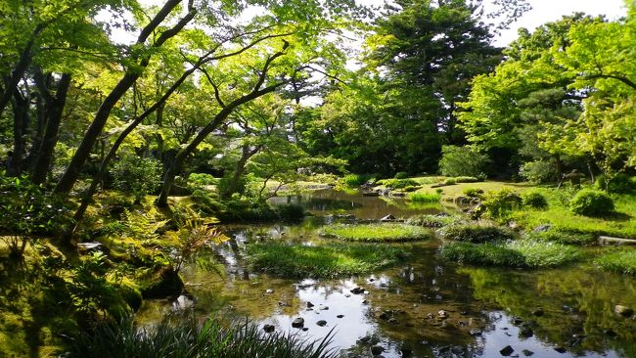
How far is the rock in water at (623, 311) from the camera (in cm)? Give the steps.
Opposite edges: (614, 308), (634, 314)
Real size ~ 34.8 cm
Size in pixels = sqrt((634 - 614)**2 + (314 - 308)**2) = 21 px
Focal length ~ 420 px
Distance from the camera = focal length * real size / size in pixels = 420 * 34.8 / 21 = 696.0 cm
